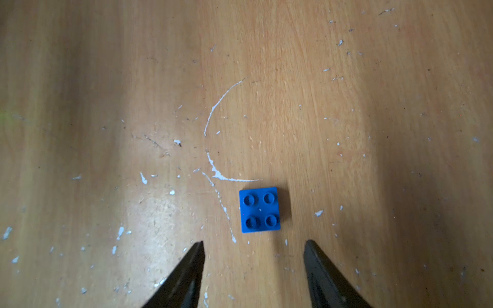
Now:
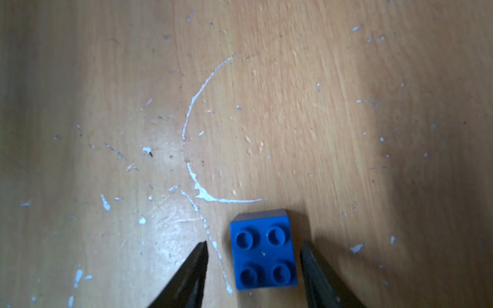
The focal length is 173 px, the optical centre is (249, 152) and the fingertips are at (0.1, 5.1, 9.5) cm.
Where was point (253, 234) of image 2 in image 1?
[254, 197]
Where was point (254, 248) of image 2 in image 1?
[254, 205]
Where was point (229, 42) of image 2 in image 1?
[240, 70]
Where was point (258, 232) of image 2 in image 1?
[257, 196]
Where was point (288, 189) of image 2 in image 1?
[277, 173]
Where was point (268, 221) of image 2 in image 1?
[263, 190]
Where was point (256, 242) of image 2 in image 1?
[256, 202]
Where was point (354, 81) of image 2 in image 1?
[322, 105]
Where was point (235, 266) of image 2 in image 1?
[242, 218]
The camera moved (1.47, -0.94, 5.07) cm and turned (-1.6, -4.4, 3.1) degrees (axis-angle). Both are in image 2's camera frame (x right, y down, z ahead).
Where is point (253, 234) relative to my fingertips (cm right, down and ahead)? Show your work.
Match in image 1: (254, 197)
Lens distortion: small
Without the rotation = (254, 197) rotated by (1.6, 4.4, -3.1) degrees = (270, 191)
Disparity in y = 191 - 234 = -43 px
Pixels from centre = 191 - 152 = 39 px
Depth = (focal length * move down - pixels from centre * move ahead) / disparity = (173 * (-0.94) - 39 * 5.07) / (-43) = (-162.62 - 197.73) / (-43) = -360.35 / (-43) = 8.4 cm
Right of the camera ≈ 0.2 cm
Down from the camera ≈ 3.7 cm
From the fingertips = (right, down, depth) - fingertips = (0.2, 3.7, 8.4) - (0.1, 5.1, 9.5) = (0.1, -1.4, -1.1) cm
Between the fingers? maybe
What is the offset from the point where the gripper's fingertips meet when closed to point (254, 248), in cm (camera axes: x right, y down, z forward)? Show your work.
Match in image 1: (254, 205)
Lens distortion: small
Without the rotation = (254, 205) rotated by (1.6, 4.4, -3.1) degrees = (270, 199)
Disparity in y = 199 - 248 = -49 px
Pixels from centre = 199 - 152 = 47 px
Depth = (focal length * move down - pixels from centre * move ahead) / disparity = (173 * (-0.94) - 47 * 5.07) / (-49) = (-162.62 - 238.29) / (-49) = -400.91 / (-49) = 8.2 cm
Right of the camera ≈ 0.2 cm
Down from the camera ≈ 4.2 cm
From the fingertips = (right, down, depth) - fingertips = (0.2, 4.2, 8.2) - (0.1, 5.1, 9.5) = (0.1, -0.9, -1.3) cm
Between the fingers? maybe
